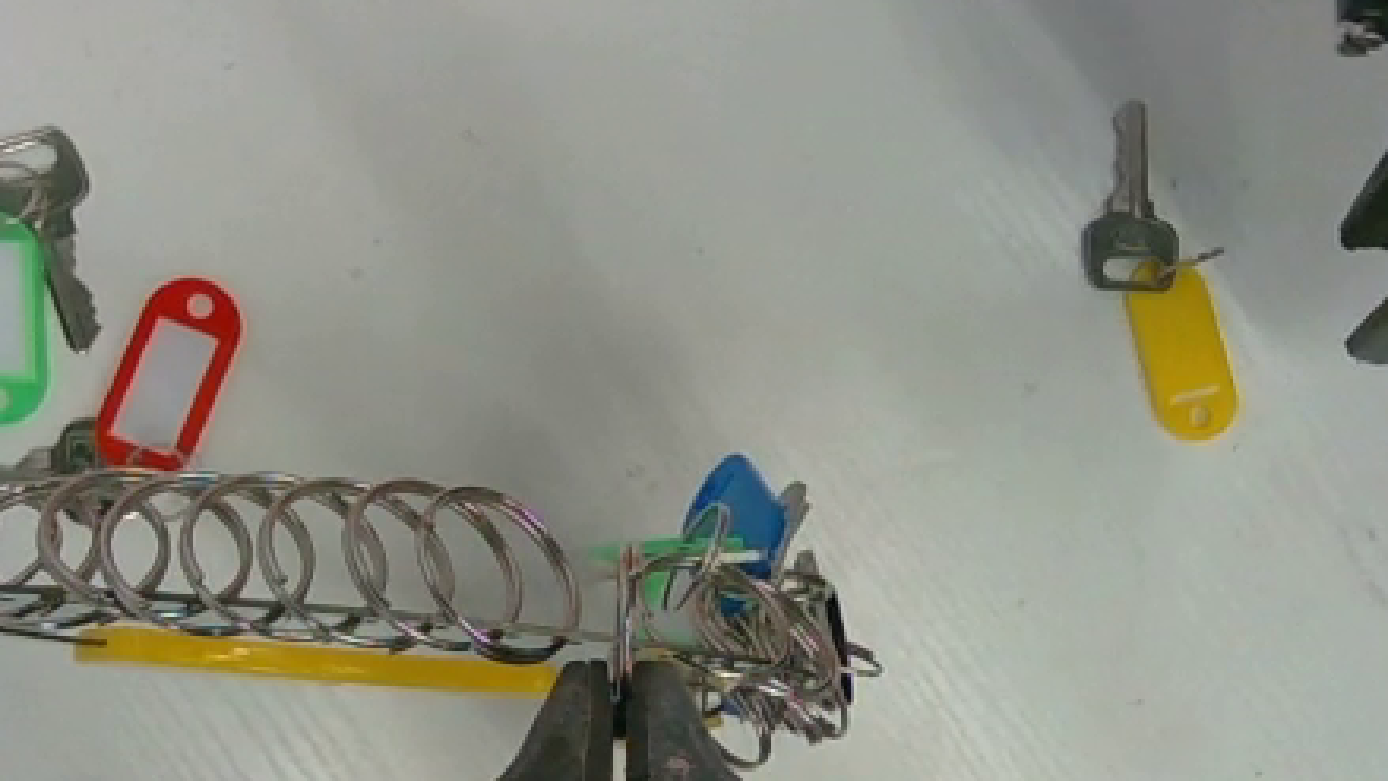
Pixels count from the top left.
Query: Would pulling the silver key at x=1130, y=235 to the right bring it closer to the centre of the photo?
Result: No
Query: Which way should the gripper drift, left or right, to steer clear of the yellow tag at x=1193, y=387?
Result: Left
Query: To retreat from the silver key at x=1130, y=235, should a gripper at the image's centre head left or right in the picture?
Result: Left
